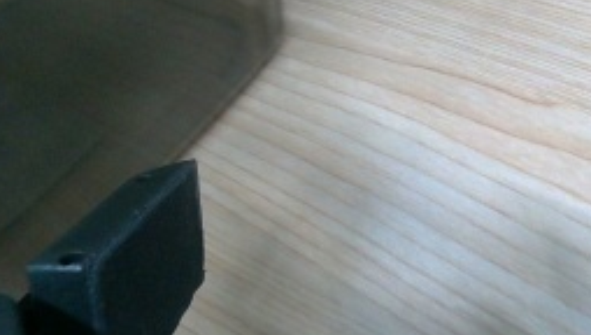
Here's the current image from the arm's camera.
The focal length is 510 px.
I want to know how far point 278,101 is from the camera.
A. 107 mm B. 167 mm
B. 167 mm
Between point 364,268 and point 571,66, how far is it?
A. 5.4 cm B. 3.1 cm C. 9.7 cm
C. 9.7 cm
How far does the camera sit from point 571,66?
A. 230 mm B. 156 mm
B. 156 mm
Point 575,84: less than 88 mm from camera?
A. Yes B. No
B. No
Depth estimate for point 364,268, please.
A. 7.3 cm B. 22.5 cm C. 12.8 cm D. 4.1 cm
C. 12.8 cm
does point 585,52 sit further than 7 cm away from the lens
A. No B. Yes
B. Yes
